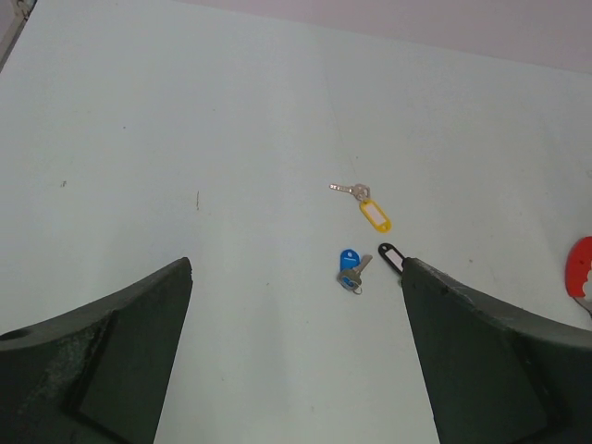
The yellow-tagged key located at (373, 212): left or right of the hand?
Right
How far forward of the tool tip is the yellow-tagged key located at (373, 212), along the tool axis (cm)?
Roughly 21.4 cm
